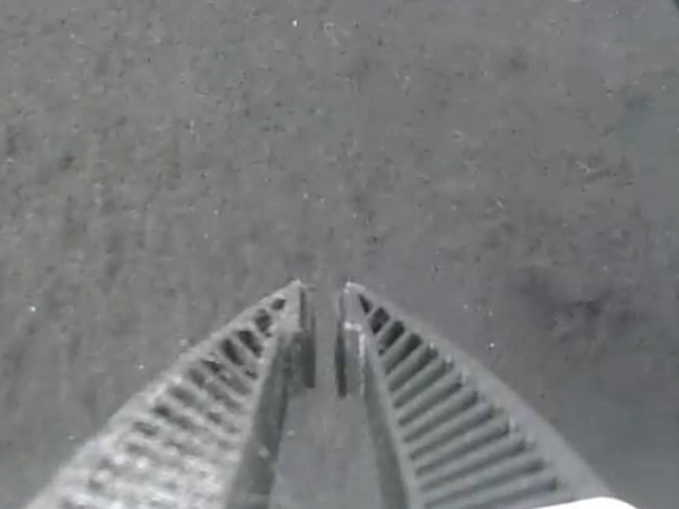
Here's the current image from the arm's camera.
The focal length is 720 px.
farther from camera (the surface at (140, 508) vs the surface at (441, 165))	the surface at (441, 165)
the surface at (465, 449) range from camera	9.3 centimetres
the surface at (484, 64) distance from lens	21.9 centimetres
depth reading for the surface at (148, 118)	23.1 centimetres
